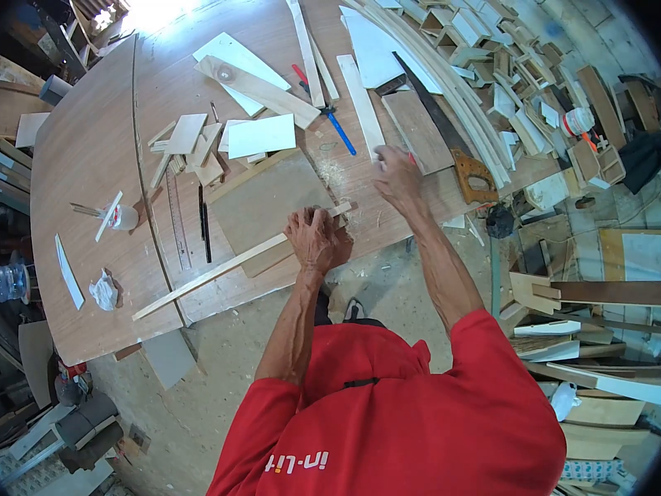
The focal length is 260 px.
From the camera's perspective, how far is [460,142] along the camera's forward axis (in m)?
0.54

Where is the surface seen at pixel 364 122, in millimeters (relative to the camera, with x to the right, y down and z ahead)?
(82, -293, 541)

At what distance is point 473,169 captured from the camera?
0.53m

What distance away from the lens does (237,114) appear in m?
0.54

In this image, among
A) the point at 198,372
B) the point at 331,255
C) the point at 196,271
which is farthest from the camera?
the point at 198,372

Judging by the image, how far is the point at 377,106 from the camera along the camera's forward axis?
0.55m

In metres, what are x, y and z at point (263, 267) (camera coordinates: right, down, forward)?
(-0.141, 0.041, 0.522)

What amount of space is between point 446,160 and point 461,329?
389 mm

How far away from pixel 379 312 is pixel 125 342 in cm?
117.3

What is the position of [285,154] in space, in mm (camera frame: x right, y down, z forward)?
(-94, -203, 517)

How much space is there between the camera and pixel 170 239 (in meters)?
0.53

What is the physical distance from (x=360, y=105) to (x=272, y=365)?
579 millimetres

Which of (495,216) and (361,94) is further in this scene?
(495,216)

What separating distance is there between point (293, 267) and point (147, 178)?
47.3cm

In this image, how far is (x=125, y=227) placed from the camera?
18.87 inches

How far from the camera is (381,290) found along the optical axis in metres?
1.33

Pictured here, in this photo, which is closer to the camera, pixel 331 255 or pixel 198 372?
pixel 331 255

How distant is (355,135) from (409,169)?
0.649 feet

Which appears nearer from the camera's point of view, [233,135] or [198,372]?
[233,135]

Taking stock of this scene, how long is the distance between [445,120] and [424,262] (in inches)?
15.56

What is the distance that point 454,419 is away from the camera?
7.42 inches

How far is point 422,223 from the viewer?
39.6 cm

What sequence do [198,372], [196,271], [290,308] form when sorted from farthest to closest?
[198,372], [196,271], [290,308]
